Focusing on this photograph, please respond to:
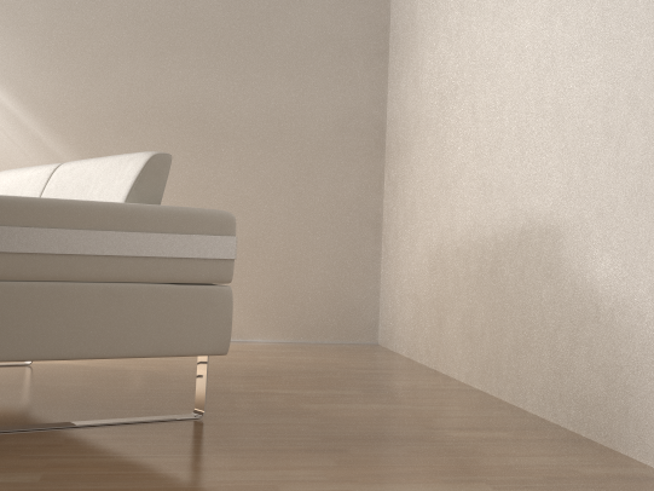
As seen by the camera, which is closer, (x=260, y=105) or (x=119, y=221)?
(x=119, y=221)

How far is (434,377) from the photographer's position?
13.9 feet

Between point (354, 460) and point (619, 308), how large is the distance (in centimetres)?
78

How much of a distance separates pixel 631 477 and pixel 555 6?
149cm

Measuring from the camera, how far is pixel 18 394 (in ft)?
11.3

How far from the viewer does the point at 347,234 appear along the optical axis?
5.71 metres

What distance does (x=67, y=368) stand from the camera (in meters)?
4.19

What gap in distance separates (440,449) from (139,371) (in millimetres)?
1765

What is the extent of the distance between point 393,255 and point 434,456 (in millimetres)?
2893

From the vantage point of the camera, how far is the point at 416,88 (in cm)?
506

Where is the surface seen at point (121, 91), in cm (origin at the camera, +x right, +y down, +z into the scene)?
(-107, -80, 553)

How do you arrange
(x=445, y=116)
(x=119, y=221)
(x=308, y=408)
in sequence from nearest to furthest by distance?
(x=119, y=221)
(x=308, y=408)
(x=445, y=116)

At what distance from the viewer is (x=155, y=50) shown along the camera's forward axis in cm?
555

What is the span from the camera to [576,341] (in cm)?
299

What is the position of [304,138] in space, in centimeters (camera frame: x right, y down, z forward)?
(-12, -57, 567)

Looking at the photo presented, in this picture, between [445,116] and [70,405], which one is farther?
[445,116]

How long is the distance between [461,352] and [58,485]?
2.23 m

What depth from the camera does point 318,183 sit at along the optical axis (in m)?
5.68

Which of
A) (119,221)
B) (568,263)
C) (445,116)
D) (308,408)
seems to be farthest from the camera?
(445,116)

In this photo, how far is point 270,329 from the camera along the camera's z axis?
564 cm

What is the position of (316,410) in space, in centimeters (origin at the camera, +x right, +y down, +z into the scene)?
(-3, 49, 327)

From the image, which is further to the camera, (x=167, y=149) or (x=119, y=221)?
(x=167, y=149)

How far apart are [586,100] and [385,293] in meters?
2.78
